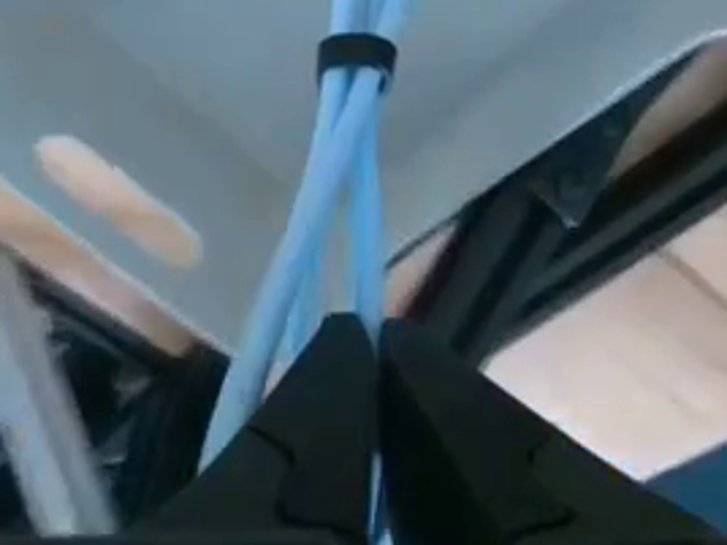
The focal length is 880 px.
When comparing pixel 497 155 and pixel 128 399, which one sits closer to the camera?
pixel 497 155

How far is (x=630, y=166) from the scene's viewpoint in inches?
11.88

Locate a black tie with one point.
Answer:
(351,55)

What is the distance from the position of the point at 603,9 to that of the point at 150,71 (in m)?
0.143

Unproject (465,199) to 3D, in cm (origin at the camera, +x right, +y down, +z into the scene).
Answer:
(2.9, -2.1, 25.8)

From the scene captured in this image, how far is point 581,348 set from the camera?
14.57 inches

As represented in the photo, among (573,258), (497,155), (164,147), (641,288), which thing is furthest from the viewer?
(641,288)

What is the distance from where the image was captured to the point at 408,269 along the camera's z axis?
27.9cm

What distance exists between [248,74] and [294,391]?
21.8cm

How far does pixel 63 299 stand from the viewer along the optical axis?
36.8 cm

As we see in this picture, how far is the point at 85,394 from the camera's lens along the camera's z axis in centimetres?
34.9

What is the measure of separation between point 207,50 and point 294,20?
0.031 m

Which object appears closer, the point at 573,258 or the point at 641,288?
the point at 573,258

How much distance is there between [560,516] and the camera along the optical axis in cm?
6.5

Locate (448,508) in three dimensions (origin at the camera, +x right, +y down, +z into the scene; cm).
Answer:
(0.7, 1.9, 7.6)

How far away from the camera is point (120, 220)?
0.863 ft

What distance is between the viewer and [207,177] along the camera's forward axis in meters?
0.292
